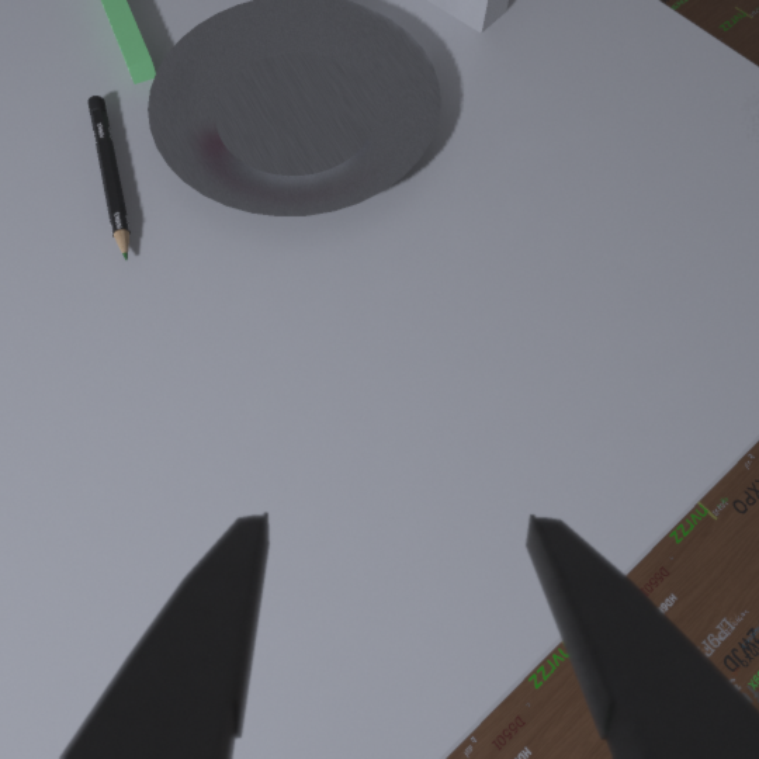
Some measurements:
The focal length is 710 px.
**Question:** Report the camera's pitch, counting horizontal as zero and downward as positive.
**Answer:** 66 deg

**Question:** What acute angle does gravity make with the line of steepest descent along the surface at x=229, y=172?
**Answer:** 70 deg

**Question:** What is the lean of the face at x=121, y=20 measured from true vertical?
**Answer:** 90 deg

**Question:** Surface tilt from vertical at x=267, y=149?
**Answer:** 90 deg

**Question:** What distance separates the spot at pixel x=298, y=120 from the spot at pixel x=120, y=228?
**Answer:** 0.125m

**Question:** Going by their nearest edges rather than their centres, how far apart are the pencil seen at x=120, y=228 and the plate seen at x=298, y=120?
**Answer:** 0.026m

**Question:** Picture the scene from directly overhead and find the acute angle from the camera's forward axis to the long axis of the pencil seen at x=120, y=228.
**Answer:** 22 deg

